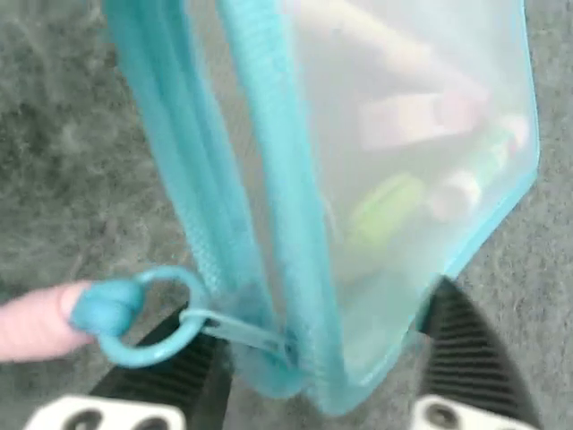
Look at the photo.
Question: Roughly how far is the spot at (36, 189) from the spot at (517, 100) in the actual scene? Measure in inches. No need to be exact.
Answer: 10 inches.

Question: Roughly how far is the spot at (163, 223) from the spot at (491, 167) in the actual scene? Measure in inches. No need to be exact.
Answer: 7 inches.

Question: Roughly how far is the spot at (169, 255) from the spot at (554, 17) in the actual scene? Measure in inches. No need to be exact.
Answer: 11 inches.

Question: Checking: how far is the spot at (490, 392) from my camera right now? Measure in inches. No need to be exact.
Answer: 3 inches.

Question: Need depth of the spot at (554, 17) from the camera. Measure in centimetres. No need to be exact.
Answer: 25 centimetres.

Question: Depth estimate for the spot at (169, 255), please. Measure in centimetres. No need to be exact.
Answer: 16 centimetres.

